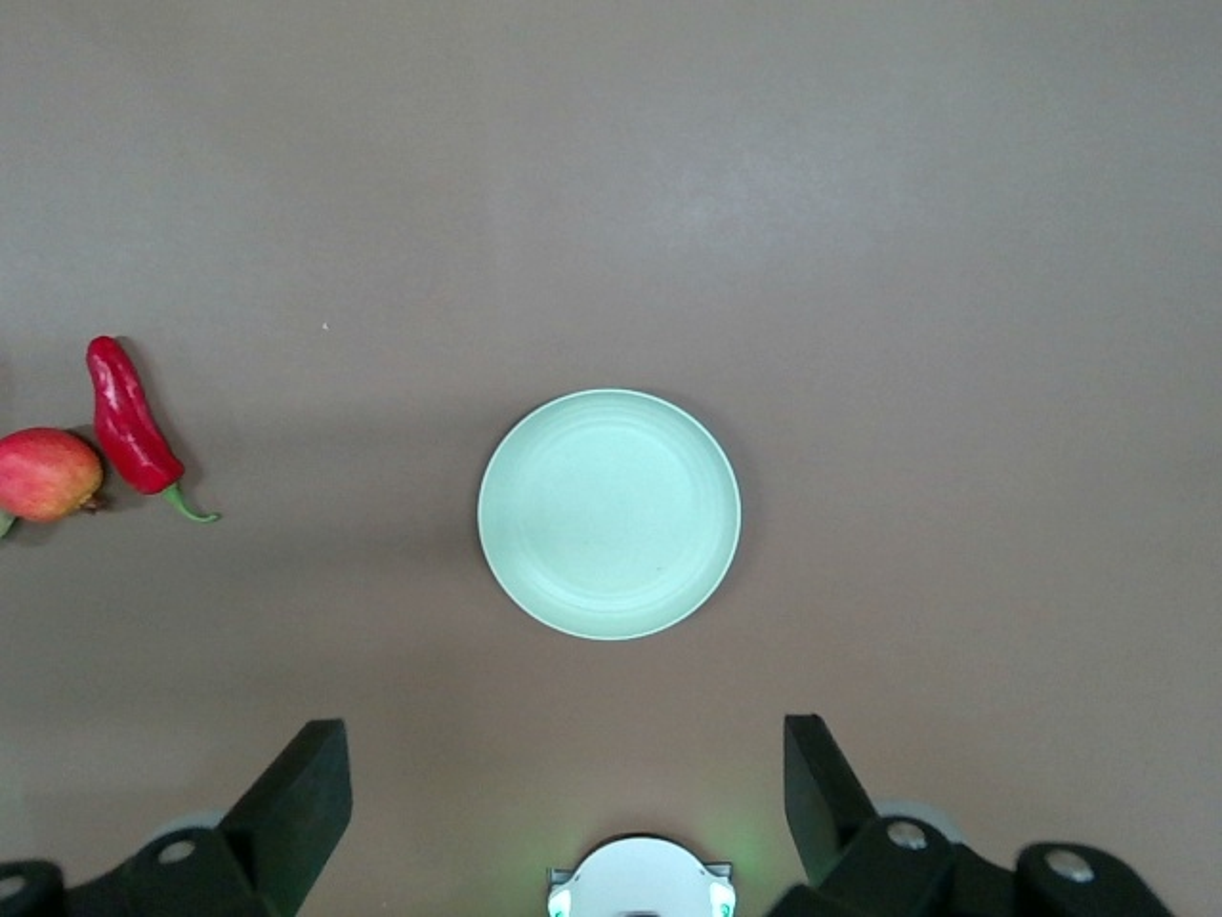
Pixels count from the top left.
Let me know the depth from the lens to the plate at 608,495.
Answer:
About 650 mm
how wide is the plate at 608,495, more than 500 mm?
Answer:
No
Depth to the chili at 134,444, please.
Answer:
About 607 mm
